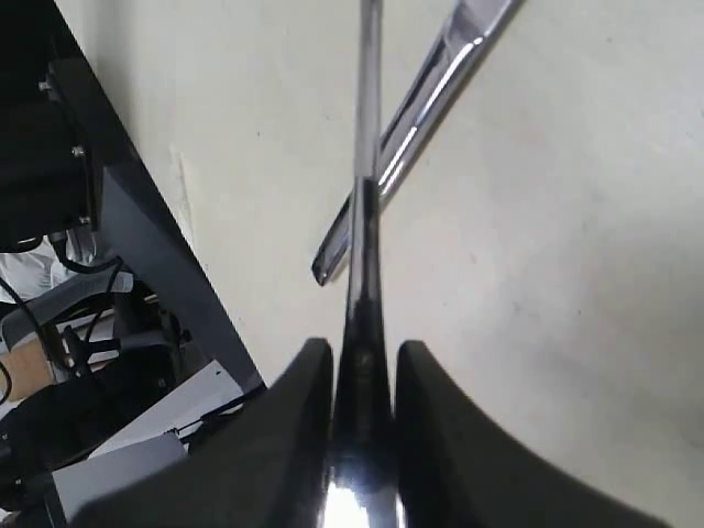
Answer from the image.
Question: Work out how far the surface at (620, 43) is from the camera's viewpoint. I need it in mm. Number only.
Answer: 94

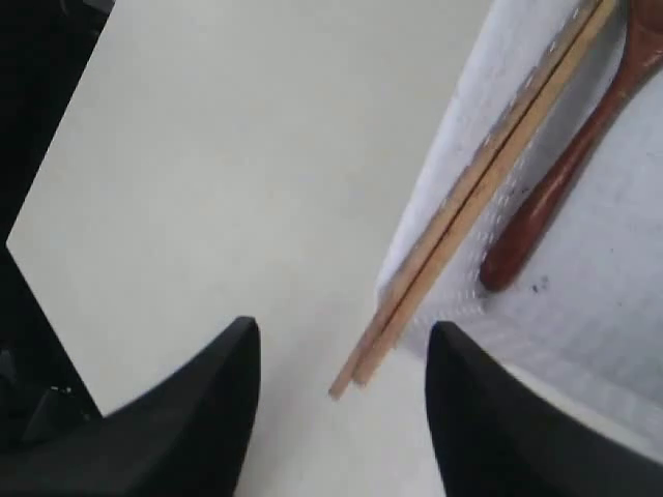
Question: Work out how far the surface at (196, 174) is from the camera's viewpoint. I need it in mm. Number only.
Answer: 386

